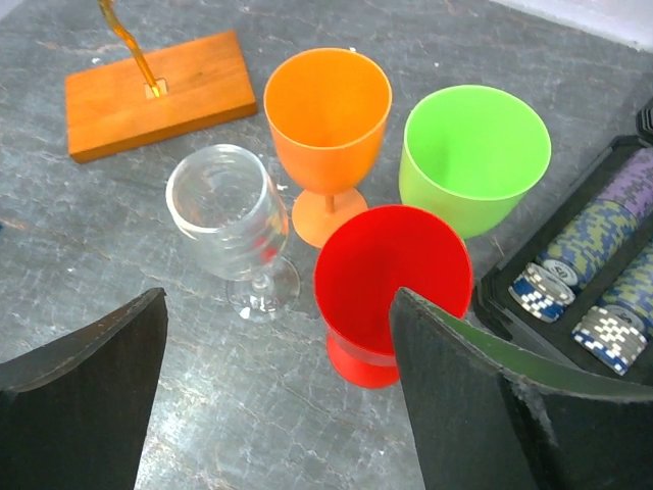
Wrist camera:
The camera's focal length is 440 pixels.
From the camera's spot, on which side of the orange cup at (328, 94) should I tell someone to look for the green cup at (478, 145), left or right? Right.
To shift the view from the green cup at (478, 145) toward the orange cup at (328, 94), should the camera pan right or left? Left.
